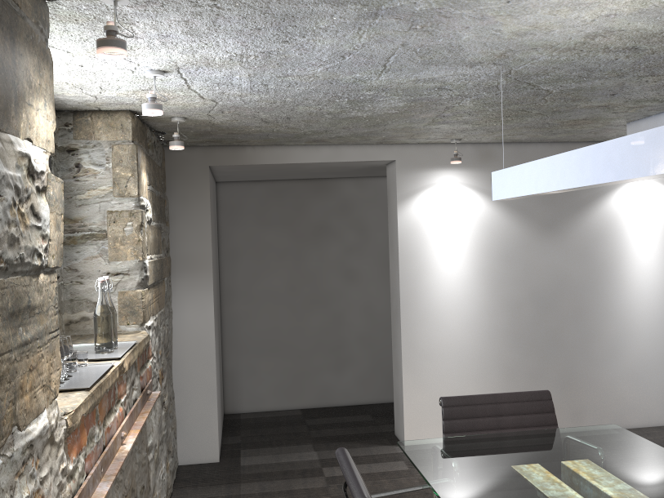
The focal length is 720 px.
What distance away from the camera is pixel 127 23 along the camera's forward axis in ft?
7.06

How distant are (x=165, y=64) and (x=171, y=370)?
269 centimetres

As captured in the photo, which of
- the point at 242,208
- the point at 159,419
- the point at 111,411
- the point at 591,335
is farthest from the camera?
the point at 242,208

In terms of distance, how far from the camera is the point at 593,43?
2.49 meters

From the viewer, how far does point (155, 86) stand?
2762mm

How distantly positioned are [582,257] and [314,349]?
2.45 m

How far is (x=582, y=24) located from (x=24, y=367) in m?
1.87

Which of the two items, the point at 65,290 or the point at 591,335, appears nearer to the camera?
the point at 65,290

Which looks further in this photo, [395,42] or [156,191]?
[156,191]

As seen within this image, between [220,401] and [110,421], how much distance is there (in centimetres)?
305

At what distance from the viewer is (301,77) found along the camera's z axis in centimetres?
291

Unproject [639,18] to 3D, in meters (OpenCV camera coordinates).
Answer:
(0.95, -0.71, 2.20)

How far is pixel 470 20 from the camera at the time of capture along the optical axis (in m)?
2.19

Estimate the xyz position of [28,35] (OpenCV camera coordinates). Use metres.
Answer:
(-0.71, -0.50, 1.73)

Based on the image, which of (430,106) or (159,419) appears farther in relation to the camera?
(159,419)

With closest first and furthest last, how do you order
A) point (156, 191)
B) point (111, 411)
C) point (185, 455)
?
point (111, 411)
point (156, 191)
point (185, 455)

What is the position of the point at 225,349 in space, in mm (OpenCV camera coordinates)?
(-917, 873, 6315)

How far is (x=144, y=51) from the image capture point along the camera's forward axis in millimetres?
2476

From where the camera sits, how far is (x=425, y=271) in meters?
5.13

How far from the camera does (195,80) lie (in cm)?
292

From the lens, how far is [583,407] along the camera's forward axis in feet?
17.4

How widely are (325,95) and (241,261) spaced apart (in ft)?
10.5

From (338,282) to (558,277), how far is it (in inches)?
78.3
